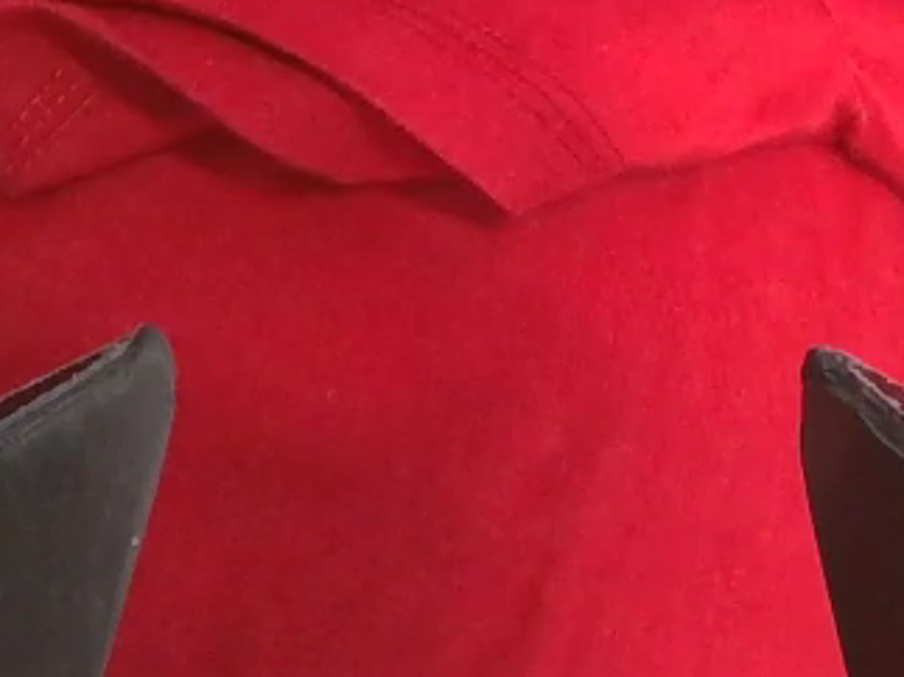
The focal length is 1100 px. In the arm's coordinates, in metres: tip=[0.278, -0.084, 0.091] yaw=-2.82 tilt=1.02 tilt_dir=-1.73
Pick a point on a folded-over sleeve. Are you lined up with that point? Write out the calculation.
Folded-over sleeve: at (281, 96)
Going straight down, the gripper lands at: (264, 322)
Error right in the image ≈ -0.008 m
Error up in the image ≈ 0.040 m
Image right, in the arm's axes = (cos(yaw), sin(yaw)) = (cos(-2.82), sin(-2.82)) = (-0.949, -0.316)
Image up, in the arm's axes = (-sin(yaw), cos(yaw)) = (0.316, -0.949)
Move = error right × image right + error up × image up = -0.008 × (-0.949, -0.316) + 0.040 × (0.316, -0.949) = (0.020, -0.035) m
Goal = tip + move = (0.278, -0.084) + (0.020, -0.035) = (0.298, -0.119) m
Length of the move = √(0.020² + (-0.035)²) = 0.040 m
Lined up (within 0.02 m)? 0.040 ≥ 0.02, so no
